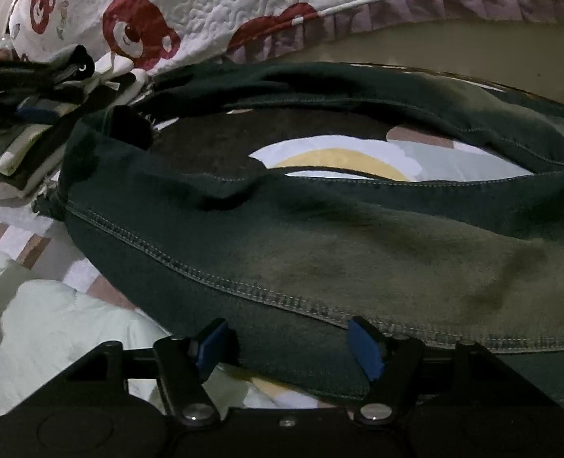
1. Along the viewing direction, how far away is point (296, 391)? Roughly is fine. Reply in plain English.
About 14 cm.
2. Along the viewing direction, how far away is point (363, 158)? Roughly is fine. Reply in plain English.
About 26 cm.
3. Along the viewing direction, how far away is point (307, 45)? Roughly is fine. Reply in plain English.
About 46 cm.
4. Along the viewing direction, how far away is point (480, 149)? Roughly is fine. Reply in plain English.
About 25 cm.
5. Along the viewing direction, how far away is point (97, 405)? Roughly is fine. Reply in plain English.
About 5 cm.
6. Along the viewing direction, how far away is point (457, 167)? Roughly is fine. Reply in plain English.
About 24 cm.
